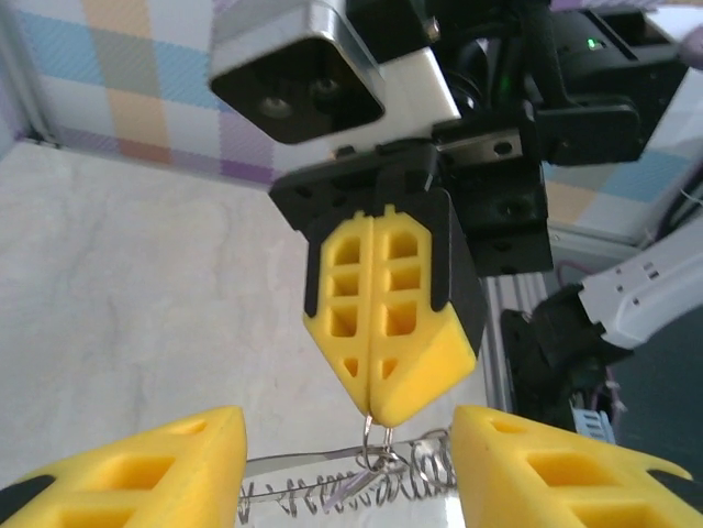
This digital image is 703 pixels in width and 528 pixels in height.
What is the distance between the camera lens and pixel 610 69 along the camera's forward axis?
0.190 metres

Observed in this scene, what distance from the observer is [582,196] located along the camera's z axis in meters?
0.694

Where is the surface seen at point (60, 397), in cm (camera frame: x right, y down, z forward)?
(-28.3, 13.2, 42.6)

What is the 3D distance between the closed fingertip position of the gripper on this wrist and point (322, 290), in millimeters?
59

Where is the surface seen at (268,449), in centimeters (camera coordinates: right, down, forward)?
(-7.6, 18.3, 42.8)

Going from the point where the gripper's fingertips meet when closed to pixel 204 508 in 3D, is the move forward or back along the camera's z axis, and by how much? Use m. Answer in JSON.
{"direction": "back", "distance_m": 0.024}

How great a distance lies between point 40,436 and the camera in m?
0.401

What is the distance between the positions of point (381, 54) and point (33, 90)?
735mm

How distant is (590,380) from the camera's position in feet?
1.403

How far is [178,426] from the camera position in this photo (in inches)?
3.16

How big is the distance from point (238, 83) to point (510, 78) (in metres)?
0.144

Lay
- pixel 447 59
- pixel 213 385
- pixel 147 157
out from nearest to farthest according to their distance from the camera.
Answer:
1. pixel 447 59
2. pixel 213 385
3. pixel 147 157

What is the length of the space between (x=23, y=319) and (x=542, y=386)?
58.2 centimetres

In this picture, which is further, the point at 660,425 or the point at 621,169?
the point at 621,169

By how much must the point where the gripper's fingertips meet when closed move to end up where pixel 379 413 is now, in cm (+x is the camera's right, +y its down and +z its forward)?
(0.9, 0.7, 3.1)

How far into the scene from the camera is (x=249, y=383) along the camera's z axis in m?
0.468

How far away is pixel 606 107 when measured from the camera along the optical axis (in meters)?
0.189

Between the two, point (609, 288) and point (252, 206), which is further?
point (252, 206)

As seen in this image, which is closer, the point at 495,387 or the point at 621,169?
the point at 495,387

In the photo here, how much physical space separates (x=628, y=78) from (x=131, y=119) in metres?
0.696

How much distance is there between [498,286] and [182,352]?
432mm

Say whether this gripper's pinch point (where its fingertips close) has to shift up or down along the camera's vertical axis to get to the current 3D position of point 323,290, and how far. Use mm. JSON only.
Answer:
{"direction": "up", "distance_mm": 27}

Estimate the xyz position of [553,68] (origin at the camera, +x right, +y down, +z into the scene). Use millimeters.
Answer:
(90, -85, 184)

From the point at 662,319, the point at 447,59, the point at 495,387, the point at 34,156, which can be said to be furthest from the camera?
the point at 34,156

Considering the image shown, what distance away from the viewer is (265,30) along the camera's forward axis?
0.363 feet

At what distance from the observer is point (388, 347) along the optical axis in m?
0.127

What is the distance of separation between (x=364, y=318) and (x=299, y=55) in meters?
0.076
